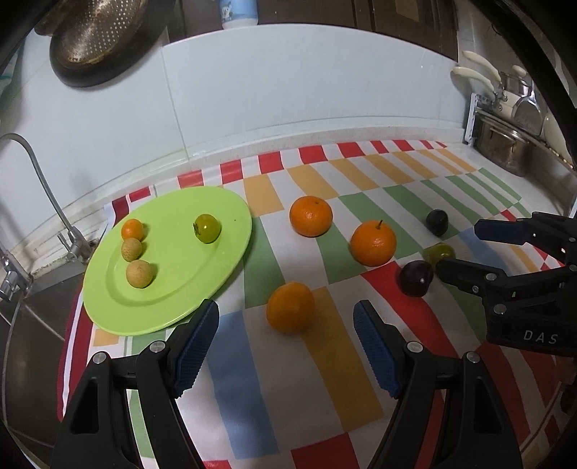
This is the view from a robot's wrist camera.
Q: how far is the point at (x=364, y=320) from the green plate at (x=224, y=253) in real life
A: 139 millimetres
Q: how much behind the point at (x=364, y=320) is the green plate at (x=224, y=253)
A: 98 millimetres
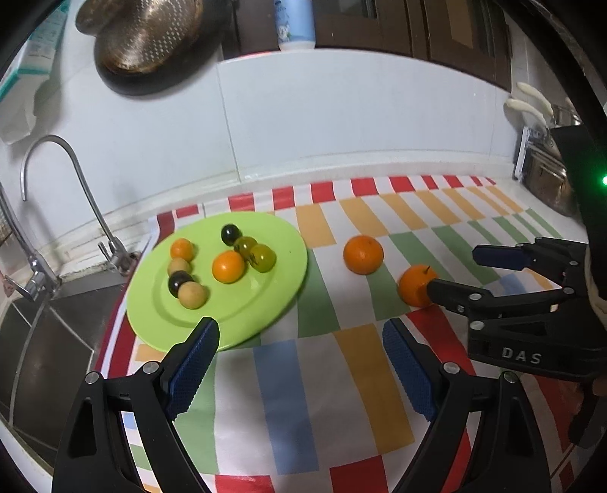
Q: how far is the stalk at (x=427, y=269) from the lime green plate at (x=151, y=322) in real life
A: 267 millimetres
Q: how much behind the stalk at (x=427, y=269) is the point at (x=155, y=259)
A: 84 millimetres
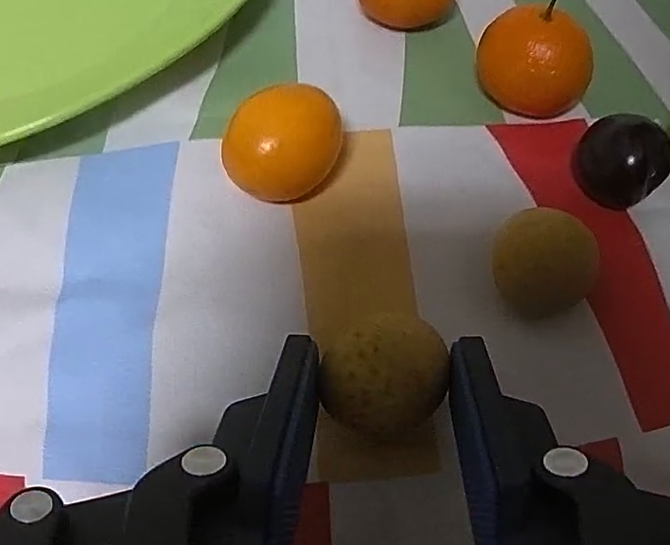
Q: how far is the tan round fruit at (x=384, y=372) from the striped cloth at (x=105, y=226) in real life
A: 101 millimetres
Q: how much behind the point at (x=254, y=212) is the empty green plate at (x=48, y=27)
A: 60 millimetres
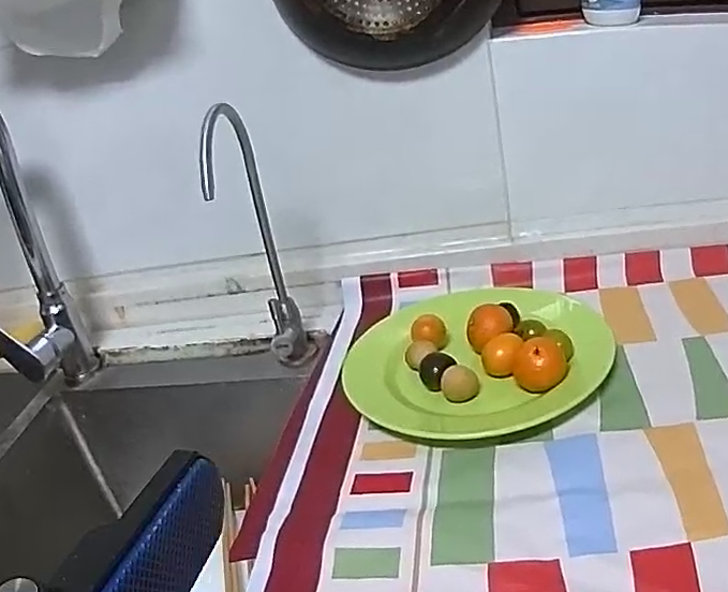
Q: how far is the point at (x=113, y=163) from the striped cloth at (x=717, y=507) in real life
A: 667 millimetres
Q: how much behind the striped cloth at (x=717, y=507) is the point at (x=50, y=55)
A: 271 millimetres
